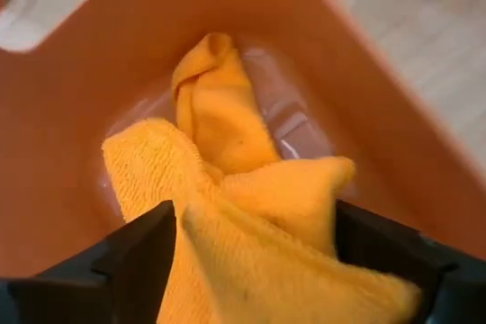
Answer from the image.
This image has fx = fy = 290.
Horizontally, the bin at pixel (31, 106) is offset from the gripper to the left.
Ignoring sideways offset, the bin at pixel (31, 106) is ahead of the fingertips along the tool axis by 0.05 meters.
